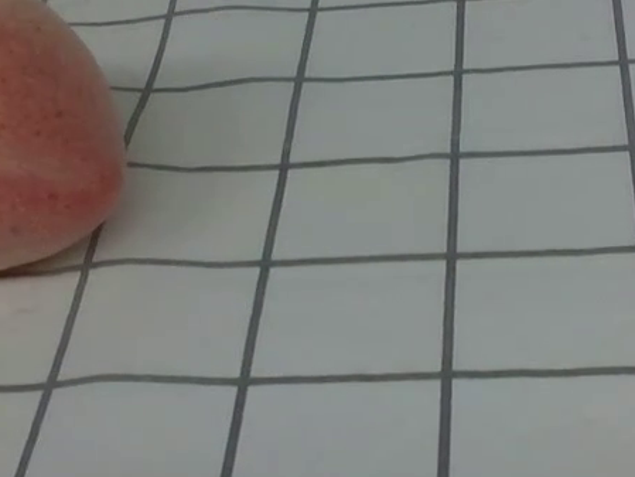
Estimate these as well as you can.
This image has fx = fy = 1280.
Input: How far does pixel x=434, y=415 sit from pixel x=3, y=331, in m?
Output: 0.114
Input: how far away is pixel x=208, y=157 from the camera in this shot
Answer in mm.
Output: 364
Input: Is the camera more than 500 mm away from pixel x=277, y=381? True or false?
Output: False.
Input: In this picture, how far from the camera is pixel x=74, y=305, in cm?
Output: 32.6
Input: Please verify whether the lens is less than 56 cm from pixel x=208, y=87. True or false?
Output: True.
